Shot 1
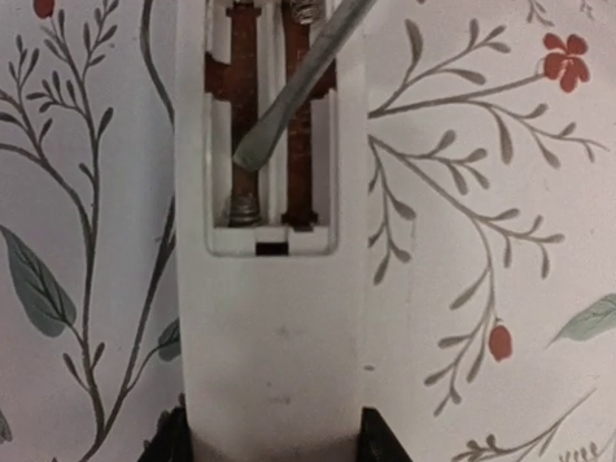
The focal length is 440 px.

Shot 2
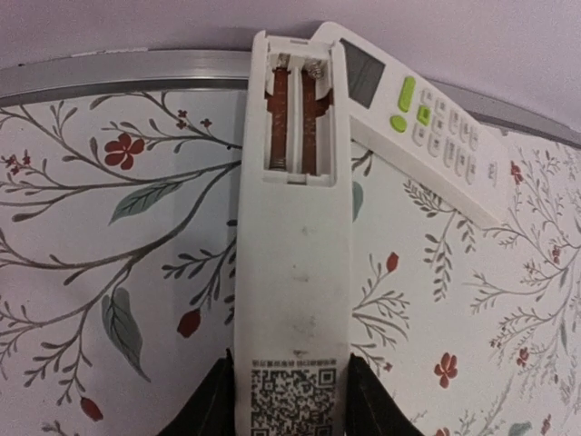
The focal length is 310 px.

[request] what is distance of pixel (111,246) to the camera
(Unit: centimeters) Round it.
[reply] about 10 centimeters
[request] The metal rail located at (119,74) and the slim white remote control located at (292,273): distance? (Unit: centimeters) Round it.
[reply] about 13 centimeters
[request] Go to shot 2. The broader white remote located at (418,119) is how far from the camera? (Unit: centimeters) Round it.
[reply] about 14 centimeters
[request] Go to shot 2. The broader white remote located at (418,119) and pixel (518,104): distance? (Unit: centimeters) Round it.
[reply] about 20 centimeters
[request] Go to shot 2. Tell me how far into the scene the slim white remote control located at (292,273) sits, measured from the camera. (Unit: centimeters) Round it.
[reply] about 9 centimeters
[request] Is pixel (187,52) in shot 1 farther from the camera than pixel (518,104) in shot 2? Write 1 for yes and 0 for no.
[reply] 0
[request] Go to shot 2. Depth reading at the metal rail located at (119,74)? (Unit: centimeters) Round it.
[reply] about 13 centimeters
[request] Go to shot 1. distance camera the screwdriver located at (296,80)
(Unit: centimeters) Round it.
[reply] about 8 centimeters
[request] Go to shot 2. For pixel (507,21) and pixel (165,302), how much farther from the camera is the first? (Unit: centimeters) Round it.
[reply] about 3 centimeters
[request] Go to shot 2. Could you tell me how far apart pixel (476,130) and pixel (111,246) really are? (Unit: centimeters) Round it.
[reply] about 19 centimeters
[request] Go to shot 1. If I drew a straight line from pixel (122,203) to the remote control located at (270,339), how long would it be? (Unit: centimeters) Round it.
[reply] about 5 centimeters
